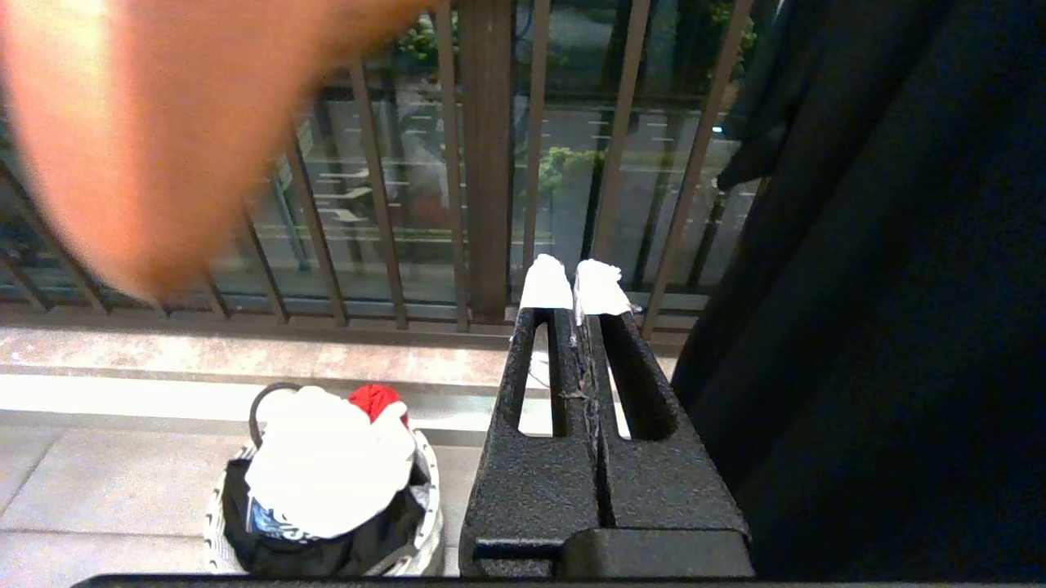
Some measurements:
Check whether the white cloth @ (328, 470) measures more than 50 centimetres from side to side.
no
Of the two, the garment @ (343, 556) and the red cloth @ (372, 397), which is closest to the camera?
the garment
